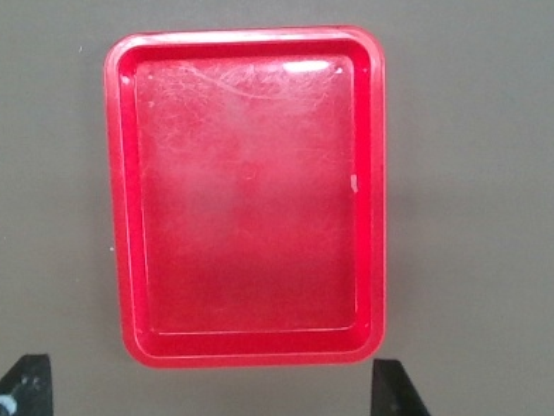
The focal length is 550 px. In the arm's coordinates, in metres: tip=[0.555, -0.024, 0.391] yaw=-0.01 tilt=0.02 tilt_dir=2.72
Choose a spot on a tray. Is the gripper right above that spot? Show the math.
Tray: at (247, 199)
Spot straight below the gripper: (247, 188)
Gap right in the image ≈ 0.000 m
Gap up in the image ≈ -0.012 m
Image right, in the arm's axes = (cos(yaw), sin(yaw)) = (cos(-0.01), sin(-0.01)) = (1.000, -0.010)
Image up, in the arm's axes = (-sin(yaw), cos(yaw)) = (0.010, 1.000)
Move = gap right × image right + gap up × image up = 0.000 × (1.000, -0.010) + (-0.012) × (0.010, 1.000) = (0.000, -0.012) m
New position = tip + move = (0.555, -0.024) + (0.000, -0.012) = (0.555, -0.036) m
Length of the move = √(0.000² + (-0.012)²) = 0.012 m
Lined up (within 0.02 m)? 0.012 < 0.02, so yes
